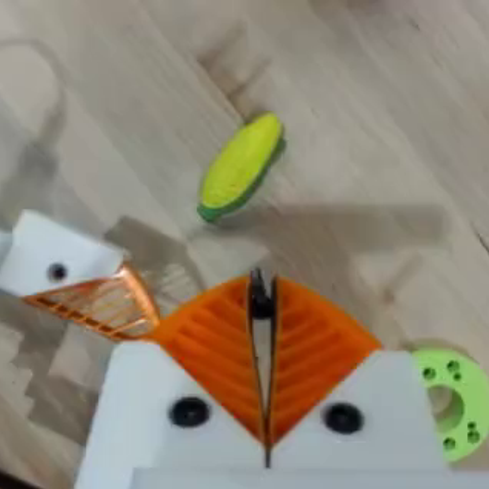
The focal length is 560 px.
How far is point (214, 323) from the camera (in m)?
0.171
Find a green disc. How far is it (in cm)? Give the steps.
Location: (452, 375)
Edges: (446, 350), (477, 448)
Span in the image = sqrt((477 - 446)^2 + (448 - 350)^2) = 103 px
Physical span: about 8.1 cm
Distance from the camera = focal length * physical span / span in the image = 560 * 8.1 / 103 = 44.0 cm
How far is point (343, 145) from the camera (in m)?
0.435
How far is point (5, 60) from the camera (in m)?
0.431
